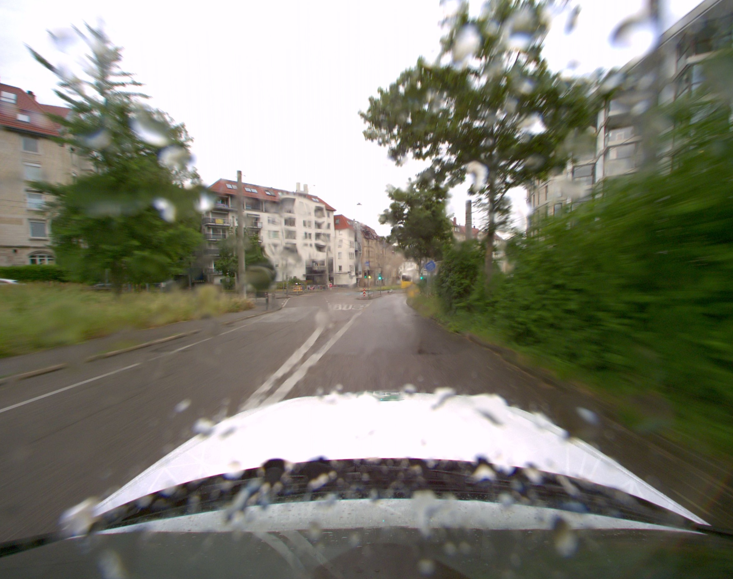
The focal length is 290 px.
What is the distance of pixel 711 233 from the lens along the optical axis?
8.39 feet

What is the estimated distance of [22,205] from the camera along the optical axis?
109ft

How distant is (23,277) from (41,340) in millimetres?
34052

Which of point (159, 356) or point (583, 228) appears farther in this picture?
point (159, 356)

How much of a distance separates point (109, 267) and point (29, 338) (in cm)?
761

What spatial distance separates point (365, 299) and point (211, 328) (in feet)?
61.5

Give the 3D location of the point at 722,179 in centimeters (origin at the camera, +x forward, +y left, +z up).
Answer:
(230, -301, 92)

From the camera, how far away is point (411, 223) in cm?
1744

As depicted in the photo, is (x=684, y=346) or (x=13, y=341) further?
(x=13, y=341)

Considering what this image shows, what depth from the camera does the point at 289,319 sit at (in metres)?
13.7

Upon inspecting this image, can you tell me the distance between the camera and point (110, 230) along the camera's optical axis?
1411 cm

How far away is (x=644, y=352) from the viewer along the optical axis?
3.00 meters

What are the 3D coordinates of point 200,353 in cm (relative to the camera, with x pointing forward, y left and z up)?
(719, 404, -153)

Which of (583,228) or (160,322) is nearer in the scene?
(583,228)

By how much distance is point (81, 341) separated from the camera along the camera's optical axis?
328 inches

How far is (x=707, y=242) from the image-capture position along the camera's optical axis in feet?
8.47

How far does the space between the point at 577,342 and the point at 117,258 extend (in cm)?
1849

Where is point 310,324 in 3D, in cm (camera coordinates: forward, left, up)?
(1191, 231, -140)

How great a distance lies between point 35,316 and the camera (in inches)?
364

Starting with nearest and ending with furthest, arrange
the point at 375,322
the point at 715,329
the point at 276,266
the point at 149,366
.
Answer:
the point at 715,329 < the point at 149,366 < the point at 375,322 < the point at 276,266

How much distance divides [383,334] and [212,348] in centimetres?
479

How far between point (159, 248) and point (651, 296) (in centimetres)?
1778

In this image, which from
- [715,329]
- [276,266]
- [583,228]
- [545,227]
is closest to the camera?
[715,329]
